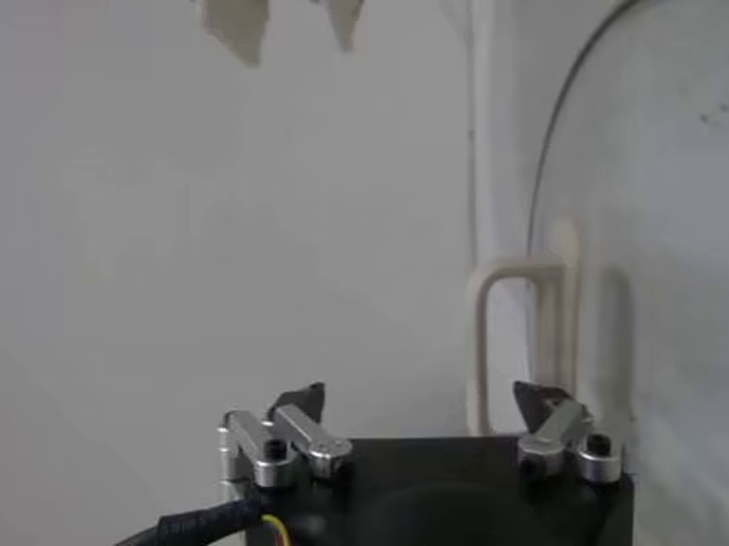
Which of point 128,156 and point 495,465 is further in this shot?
point 128,156

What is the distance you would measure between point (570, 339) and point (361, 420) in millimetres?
499

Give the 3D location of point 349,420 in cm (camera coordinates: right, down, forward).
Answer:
(-1.9, 20.1, 66.5)

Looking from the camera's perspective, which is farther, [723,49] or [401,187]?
[401,187]

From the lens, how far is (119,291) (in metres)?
0.663

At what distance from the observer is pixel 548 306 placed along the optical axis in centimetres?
20.6

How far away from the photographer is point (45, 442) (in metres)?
0.704

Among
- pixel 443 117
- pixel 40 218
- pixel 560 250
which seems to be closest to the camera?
pixel 560 250

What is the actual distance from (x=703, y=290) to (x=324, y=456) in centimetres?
13.7

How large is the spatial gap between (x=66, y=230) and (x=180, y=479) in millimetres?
371

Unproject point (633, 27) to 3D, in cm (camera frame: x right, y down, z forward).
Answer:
(11.0, -10.0, 19.2)

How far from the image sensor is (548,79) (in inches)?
12.09

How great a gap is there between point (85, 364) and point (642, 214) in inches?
27.92

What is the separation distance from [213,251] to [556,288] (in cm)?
52.4

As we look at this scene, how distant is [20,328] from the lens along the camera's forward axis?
26.94 inches

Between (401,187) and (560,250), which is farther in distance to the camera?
(401,187)

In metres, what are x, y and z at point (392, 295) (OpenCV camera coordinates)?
(0.038, 0.030, 0.640)

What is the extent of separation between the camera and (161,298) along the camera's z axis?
660 millimetres

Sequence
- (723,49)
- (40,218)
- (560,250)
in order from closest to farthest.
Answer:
(723,49) → (560,250) → (40,218)

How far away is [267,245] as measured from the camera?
640mm

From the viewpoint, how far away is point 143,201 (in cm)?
64.3

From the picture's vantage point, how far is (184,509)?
0.701 meters

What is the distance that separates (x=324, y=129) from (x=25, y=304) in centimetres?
46.5
